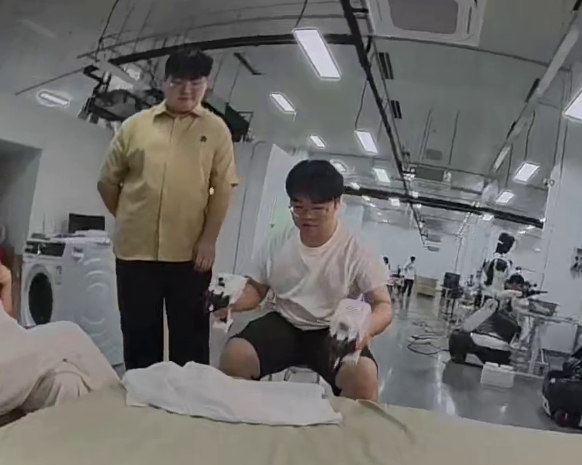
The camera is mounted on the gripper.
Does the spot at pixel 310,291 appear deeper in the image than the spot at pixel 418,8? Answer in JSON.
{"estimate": false}
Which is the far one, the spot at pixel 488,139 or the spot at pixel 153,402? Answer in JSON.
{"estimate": "spot at pixel 488,139"}
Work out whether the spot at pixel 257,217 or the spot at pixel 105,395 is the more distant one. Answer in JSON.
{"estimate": "spot at pixel 257,217"}
